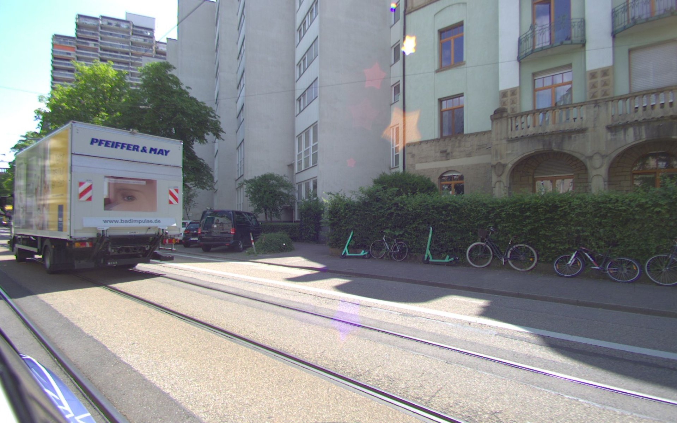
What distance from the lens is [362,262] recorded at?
11.7m

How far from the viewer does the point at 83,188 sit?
7.15 m

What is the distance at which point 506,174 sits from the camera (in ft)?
44.4

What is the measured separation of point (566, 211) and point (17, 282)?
13328 mm

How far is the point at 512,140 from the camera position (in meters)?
13.4

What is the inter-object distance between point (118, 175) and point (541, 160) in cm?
1454

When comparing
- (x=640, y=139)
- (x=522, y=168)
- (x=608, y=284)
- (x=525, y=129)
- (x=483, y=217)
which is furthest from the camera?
(x=522, y=168)

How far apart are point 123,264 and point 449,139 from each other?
1461cm

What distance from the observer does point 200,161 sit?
29.2ft

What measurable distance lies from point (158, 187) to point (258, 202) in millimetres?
16759

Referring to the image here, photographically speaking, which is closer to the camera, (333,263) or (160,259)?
(160,259)

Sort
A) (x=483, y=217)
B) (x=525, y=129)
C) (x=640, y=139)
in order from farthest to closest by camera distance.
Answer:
(x=525, y=129) → (x=640, y=139) → (x=483, y=217)

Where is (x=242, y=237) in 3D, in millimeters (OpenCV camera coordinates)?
(-4392, 1260, 17029)

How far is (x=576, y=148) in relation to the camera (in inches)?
476

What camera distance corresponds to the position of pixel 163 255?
8516mm

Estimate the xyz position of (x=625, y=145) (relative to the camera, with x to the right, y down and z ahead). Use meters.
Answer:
(9.32, -2.02, 11.23)

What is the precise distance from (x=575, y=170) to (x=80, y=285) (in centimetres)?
1610

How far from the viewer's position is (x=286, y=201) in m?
25.3

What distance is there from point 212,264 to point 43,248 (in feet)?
16.3

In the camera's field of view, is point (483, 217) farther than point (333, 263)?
No

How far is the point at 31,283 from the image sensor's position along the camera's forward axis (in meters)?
8.02

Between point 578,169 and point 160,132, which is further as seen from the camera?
point 578,169

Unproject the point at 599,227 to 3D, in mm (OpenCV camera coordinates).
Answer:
(6423, 394, 8482)
